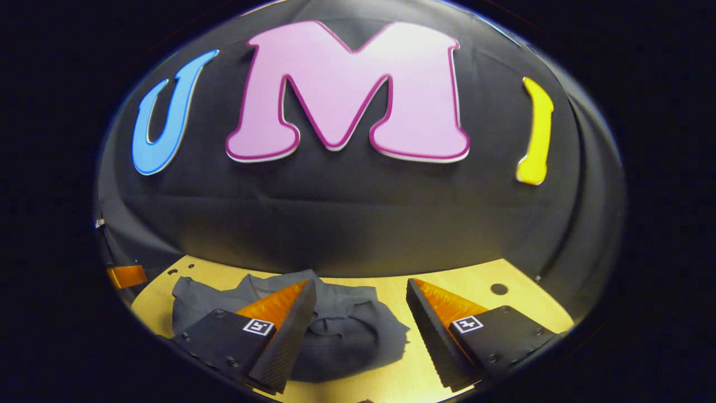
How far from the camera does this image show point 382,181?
0.869ft

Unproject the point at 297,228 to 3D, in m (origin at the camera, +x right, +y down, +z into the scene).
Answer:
(-0.110, 0.044, 0.303)

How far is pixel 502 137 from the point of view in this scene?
229 mm

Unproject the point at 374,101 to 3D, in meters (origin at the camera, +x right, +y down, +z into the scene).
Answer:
(0.020, -0.159, 0.201)

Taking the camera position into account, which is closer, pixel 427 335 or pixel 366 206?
pixel 427 335

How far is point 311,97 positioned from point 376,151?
0.125m

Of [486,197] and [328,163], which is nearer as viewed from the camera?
[328,163]

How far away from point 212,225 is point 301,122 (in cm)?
31.1

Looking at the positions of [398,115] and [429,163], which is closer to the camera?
[398,115]

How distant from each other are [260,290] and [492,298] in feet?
1.748

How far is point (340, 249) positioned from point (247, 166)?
0.239 metres

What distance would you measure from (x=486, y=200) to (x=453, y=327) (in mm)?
325

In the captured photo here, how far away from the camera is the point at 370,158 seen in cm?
24.4

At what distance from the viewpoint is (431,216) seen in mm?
307

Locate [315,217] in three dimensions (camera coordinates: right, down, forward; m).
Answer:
(-0.073, 0.022, 0.293)

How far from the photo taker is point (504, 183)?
0.278 m

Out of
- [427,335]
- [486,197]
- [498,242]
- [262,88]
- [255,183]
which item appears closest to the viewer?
[427,335]

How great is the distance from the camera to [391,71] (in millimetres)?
178

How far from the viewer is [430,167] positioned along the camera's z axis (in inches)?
10.06

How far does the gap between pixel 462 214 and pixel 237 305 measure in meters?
0.506

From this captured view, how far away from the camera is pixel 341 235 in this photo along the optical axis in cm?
31.9

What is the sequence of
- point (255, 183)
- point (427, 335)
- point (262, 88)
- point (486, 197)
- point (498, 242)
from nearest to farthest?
point (427, 335) → point (262, 88) → point (255, 183) → point (486, 197) → point (498, 242)

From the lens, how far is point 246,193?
10.14 inches
